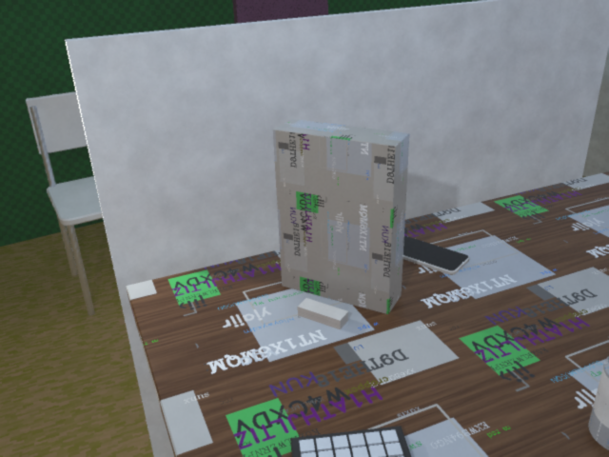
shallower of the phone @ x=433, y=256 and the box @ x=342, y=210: The box.
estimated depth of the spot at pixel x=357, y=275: 891 mm.
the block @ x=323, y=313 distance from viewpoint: 875 mm.
